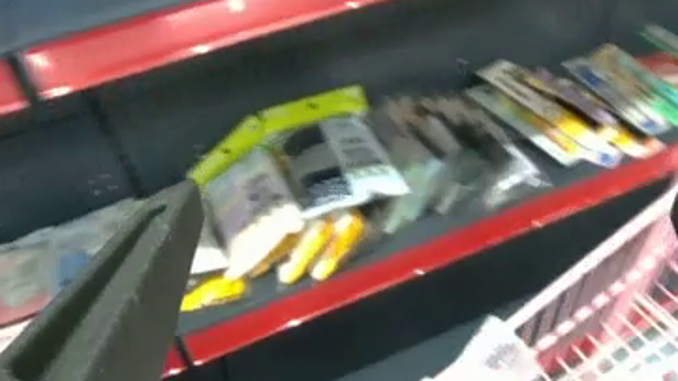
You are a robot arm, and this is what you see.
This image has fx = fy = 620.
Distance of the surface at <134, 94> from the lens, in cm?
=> 89 centimetres or so.
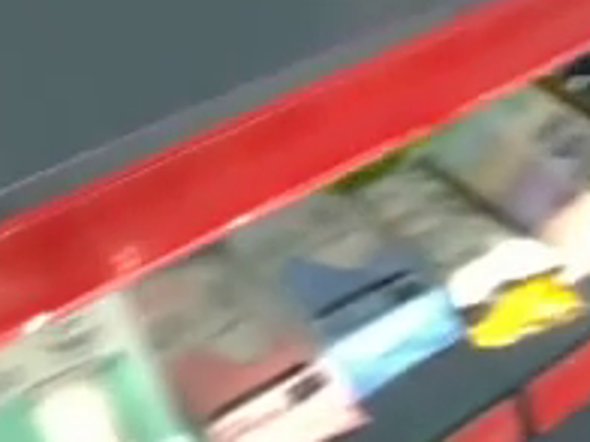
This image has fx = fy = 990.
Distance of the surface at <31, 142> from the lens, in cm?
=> 33 centimetres or so.
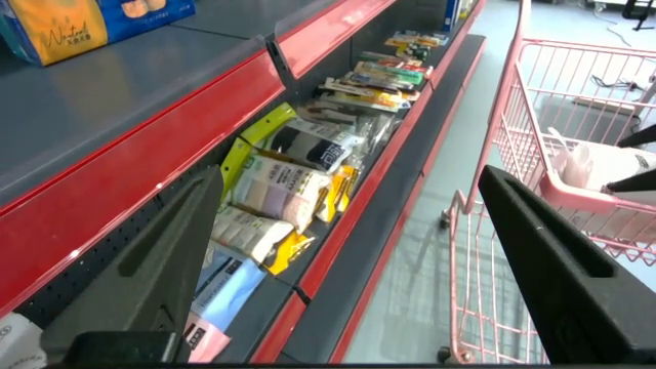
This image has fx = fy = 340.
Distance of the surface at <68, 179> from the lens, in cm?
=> 18 centimetres or so.
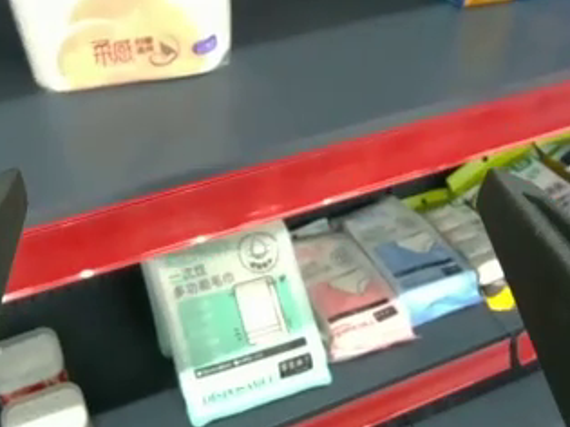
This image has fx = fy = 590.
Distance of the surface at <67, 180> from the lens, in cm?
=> 36 centimetres or so.
